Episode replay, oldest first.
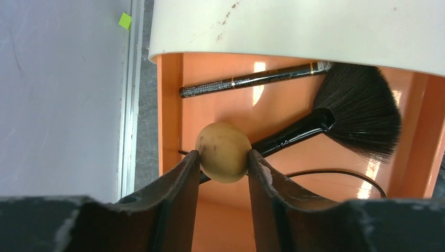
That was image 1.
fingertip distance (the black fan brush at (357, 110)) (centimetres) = 9.5
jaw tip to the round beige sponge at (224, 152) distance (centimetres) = 0.5
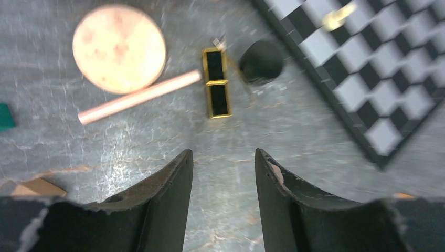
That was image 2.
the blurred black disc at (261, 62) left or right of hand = right
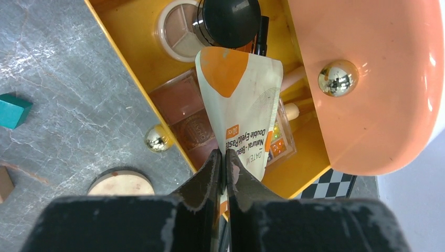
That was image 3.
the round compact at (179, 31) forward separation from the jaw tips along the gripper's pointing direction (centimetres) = 9.7
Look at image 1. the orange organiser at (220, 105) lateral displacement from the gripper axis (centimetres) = left: 0.2
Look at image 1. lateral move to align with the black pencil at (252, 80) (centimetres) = right: 2.2
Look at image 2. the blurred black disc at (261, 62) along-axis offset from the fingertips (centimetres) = 12.7
